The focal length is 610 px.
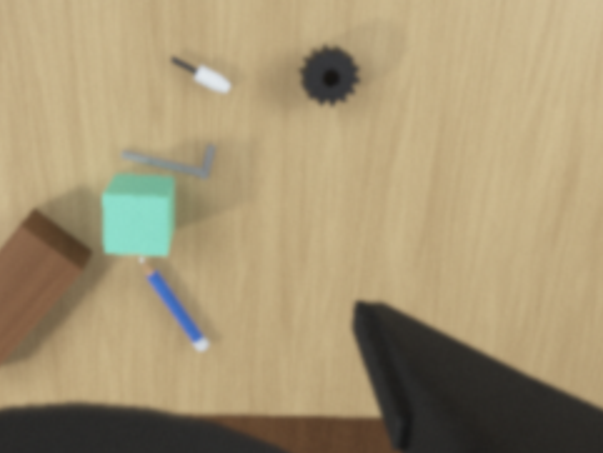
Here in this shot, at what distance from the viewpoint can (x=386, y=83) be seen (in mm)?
385

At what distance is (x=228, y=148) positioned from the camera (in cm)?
39.0

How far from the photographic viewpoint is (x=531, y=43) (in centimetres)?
38.5

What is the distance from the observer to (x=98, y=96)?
36.8cm

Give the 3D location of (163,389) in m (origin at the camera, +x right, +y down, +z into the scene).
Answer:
(-0.109, 0.125, 0.461)

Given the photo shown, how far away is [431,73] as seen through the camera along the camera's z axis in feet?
1.264

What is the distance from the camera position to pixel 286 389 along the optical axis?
1.546 feet

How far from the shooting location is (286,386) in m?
0.470

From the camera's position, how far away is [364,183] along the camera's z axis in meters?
0.410
